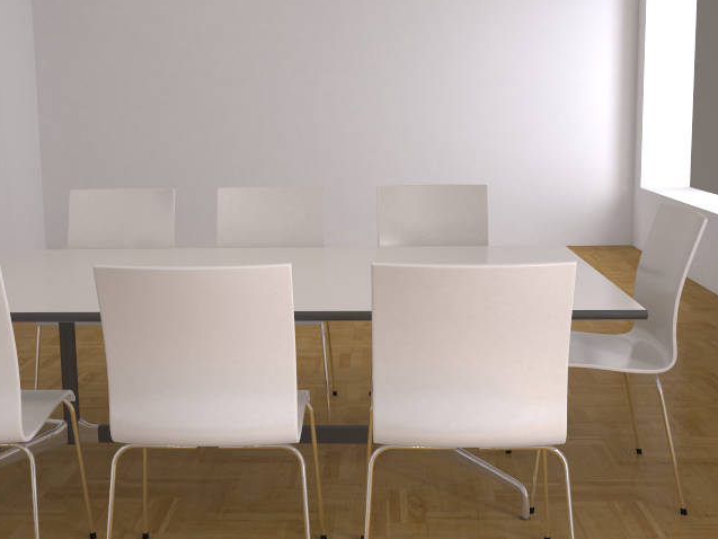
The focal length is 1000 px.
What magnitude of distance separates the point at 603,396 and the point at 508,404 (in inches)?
83.4

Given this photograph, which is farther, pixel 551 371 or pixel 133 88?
pixel 133 88

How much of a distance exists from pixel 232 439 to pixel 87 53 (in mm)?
6843

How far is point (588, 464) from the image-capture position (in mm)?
3628

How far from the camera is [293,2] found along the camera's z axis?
848 centimetres

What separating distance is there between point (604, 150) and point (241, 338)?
6.78 metres

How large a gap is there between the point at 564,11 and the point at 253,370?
6.78 m

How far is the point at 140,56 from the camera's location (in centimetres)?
858

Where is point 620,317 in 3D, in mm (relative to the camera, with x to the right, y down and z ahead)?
(714, 130, 2776)

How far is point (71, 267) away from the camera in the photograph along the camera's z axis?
3.55m

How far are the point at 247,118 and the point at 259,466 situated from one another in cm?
547

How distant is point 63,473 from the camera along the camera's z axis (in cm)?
355

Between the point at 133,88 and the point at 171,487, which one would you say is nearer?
the point at 171,487

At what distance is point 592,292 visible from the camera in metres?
3.01

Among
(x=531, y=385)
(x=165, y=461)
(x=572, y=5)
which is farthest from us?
(x=572, y=5)

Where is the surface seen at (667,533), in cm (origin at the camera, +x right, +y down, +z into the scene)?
(92, 79, 306)

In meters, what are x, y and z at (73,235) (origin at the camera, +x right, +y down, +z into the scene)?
(-1.25, -0.15, 4.34)

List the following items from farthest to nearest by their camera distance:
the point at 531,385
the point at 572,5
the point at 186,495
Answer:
the point at 572,5 → the point at 186,495 → the point at 531,385

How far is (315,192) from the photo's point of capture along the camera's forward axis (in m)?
4.35

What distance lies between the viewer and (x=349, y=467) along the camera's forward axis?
360 cm

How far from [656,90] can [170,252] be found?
222 inches

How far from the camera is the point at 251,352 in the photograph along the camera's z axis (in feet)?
7.97

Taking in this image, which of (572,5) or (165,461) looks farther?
(572,5)
